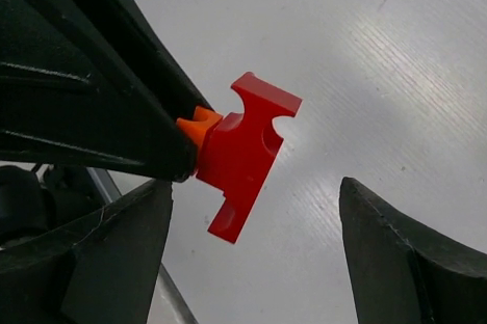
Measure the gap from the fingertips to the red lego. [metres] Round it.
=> 0.03
